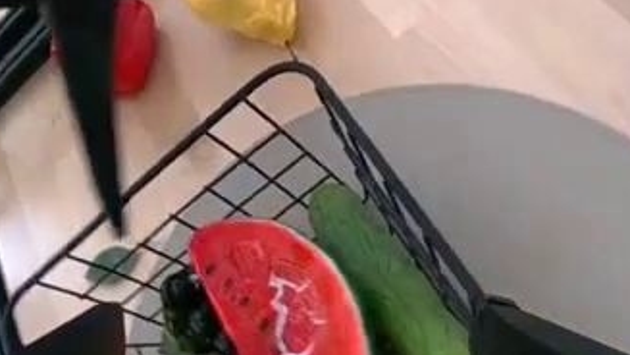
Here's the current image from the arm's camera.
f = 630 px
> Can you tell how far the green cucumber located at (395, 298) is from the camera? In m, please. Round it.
0.30 metres
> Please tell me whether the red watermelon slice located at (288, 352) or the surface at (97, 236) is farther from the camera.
the surface at (97, 236)
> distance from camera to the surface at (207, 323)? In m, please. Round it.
0.34 metres
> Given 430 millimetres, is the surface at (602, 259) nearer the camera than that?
yes
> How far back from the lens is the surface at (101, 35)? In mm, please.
156 millimetres
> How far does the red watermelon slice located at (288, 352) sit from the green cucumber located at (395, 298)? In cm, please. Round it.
6 centimetres
